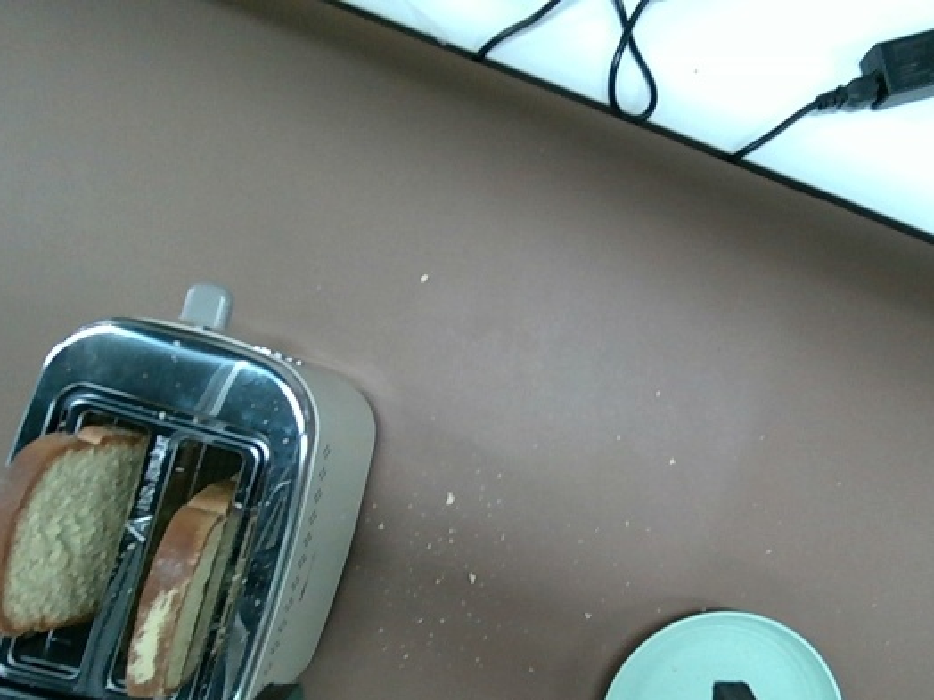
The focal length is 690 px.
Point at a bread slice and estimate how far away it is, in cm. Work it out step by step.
Position in the image: (56, 515)
Endpoints: (22, 633), (79, 431)
Span in pixels = √((79 - 22)² + (633 - 431)²) = 210 px
Actual span ≈ 10.3 cm
Depth = focal length × actual span / span in pixels = 690 × 10.3 / 210 = 33.8 cm
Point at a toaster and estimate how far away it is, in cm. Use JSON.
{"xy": [225, 408], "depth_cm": 36.4}
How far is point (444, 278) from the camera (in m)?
0.554
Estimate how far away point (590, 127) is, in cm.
56.0
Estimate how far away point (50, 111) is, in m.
0.535
